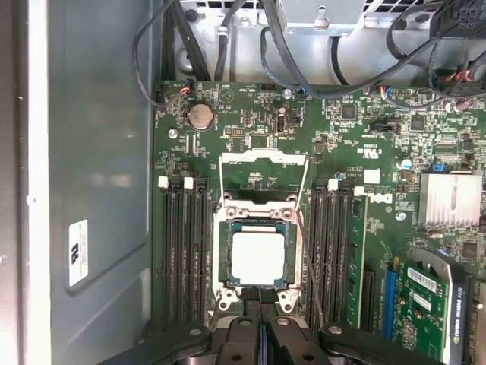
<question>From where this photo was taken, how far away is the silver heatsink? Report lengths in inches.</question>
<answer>9.7 in</answer>
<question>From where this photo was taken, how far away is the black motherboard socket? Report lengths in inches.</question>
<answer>10.1 in</answer>
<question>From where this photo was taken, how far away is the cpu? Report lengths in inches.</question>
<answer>10.0 in</answer>
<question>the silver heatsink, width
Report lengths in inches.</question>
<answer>1.9 in</answer>
